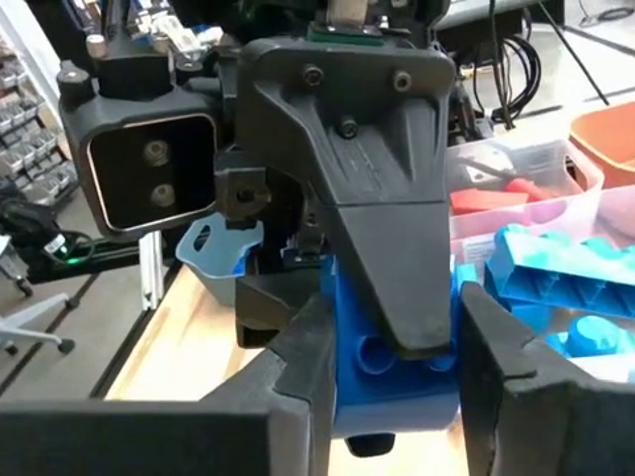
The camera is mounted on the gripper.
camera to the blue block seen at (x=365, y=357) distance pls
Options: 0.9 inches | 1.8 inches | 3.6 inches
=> 3.6 inches
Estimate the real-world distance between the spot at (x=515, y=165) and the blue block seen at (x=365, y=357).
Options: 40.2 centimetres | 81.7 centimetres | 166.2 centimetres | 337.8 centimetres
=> 40.2 centimetres
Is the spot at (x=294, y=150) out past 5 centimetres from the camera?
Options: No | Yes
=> Yes
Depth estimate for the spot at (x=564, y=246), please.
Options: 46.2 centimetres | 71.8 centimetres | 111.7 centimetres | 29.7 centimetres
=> 29.7 centimetres
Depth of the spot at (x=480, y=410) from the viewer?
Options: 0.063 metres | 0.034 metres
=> 0.063 metres
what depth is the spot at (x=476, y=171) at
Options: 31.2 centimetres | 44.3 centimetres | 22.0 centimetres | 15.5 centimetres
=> 44.3 centimetres
